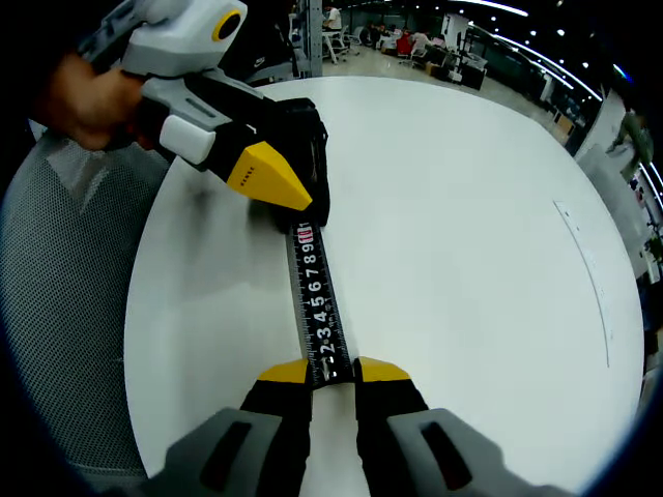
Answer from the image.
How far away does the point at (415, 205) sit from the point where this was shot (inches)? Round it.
In this image, the depth of the point at (415, 205) is roughly 7in.
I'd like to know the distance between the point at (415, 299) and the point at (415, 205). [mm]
From the point at (415, 299) to the point at (415, 205) it is 90mm.
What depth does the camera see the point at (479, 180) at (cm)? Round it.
Seen from the camera, the point at (479, 180) lies at a depth of 21cm.
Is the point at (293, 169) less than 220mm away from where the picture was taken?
Yes.
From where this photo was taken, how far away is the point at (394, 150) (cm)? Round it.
The camera is separated from the point at (394, 150) by 23cm.
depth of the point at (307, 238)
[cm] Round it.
The point at (307, 238) is at a depth of 15cm.
